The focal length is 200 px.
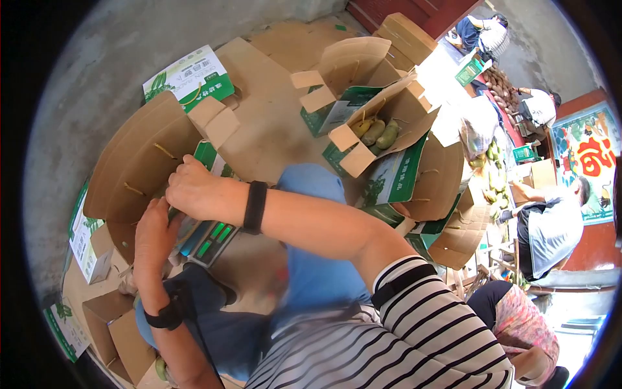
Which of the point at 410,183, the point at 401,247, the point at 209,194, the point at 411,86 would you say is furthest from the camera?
the point at 411,86

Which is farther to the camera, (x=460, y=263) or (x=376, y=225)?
(x=460, y=263)

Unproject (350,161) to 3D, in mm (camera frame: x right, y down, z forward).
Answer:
(66, -108, 525)

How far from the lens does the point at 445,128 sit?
105.3 centimetres

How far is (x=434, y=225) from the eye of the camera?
0.524 m

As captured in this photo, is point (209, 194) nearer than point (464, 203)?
Yes

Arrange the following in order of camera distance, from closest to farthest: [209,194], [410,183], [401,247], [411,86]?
[209,194] → [401,247] → [410,183] → [411,86]

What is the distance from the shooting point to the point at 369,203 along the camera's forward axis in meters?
0.667

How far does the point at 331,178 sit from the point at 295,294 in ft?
0.862

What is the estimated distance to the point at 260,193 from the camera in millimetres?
225

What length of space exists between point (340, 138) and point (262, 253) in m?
0.493

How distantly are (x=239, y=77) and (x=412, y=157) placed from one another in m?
0.834

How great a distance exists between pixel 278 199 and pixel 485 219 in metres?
0.758

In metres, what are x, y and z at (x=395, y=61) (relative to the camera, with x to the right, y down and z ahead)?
(0.336, -0.676, 0.741)

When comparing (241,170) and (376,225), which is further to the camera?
(241,170)

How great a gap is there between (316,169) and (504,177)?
1.658 metres

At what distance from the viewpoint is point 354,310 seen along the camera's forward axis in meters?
0.364

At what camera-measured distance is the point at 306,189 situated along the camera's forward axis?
277 mm

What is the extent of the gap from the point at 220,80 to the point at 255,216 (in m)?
0.686

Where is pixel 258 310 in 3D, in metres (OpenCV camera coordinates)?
(-0.256, 0.414, 0.653)

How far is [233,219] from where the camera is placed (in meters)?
0.212

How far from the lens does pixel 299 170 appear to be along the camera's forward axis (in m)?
0.301

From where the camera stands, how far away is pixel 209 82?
563mm
